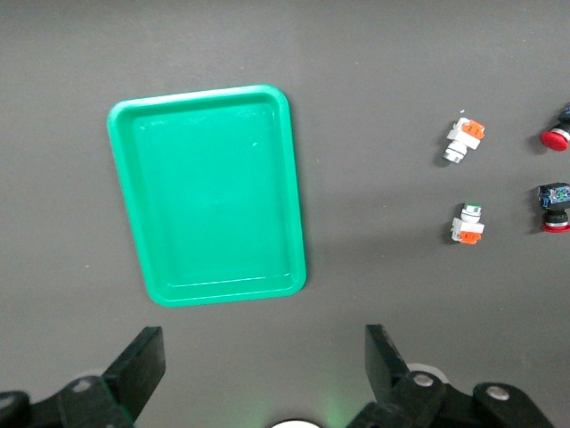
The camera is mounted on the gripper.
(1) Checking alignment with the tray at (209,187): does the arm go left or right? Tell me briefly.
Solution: Left for the tray at (209,187).
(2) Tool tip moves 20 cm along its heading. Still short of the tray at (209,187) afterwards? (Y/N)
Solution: Y
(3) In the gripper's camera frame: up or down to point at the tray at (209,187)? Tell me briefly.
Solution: Up, toward the tray at (209,187).
